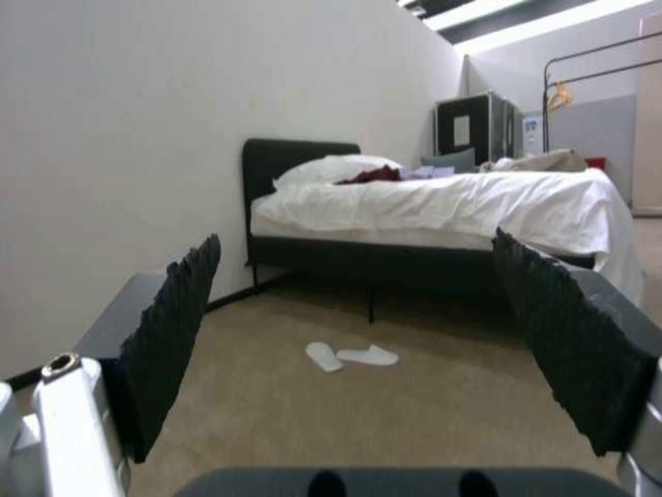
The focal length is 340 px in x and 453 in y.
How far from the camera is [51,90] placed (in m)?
1.434

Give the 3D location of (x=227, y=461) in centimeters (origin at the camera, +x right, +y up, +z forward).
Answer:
(-29.1, -44.3, 93.9)

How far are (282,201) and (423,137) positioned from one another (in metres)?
2.901

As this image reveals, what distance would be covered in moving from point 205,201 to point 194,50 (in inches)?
25.54

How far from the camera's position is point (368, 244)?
1667 millimetres

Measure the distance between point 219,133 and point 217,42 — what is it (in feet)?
1.326

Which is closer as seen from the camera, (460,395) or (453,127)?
(460,395)

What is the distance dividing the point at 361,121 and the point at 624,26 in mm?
3341

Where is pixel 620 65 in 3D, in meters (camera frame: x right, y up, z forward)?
(3.308, 1.578, 3.845)

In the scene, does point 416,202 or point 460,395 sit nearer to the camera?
point 460,395

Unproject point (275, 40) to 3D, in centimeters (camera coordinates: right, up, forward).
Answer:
(-39.5, 110.6, 236.9)

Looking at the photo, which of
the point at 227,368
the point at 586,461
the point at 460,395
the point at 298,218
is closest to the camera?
the point at 586,461

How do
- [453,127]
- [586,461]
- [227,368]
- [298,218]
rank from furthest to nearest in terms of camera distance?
[453,127]
[298,218]
[227,368]
[586,461]

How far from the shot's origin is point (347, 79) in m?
3.035

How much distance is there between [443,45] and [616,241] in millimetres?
4315

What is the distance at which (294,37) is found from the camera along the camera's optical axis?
8.250 feet

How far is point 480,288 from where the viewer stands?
1395 millimetres

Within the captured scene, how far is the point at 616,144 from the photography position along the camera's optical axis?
381.0 cm

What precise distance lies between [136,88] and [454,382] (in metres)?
1.786

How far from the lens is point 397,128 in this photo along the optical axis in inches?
150.08

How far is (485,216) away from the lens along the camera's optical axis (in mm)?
1310

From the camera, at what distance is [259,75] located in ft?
7.488
